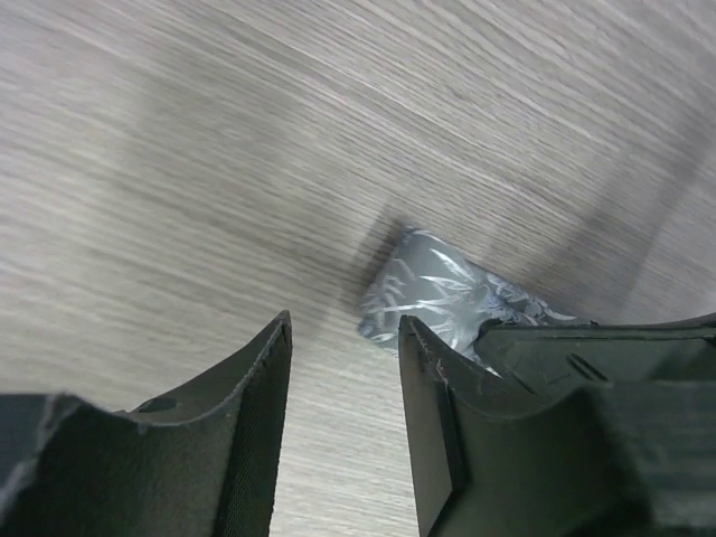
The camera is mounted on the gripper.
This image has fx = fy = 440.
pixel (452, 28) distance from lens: 0.172 m
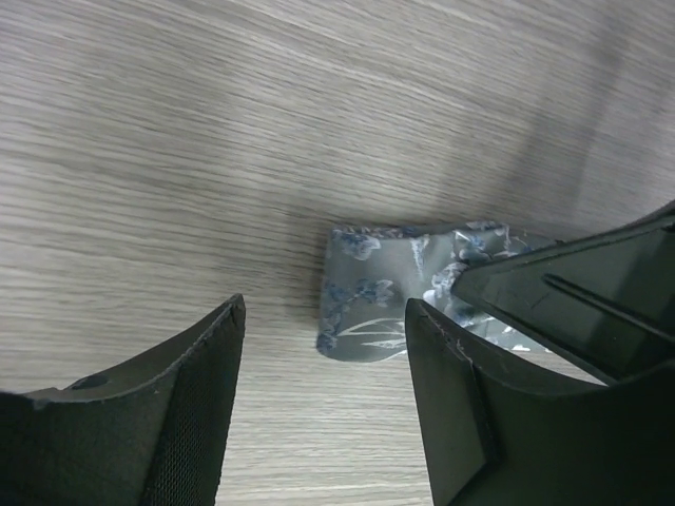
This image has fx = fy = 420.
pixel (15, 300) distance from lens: 0.148 m
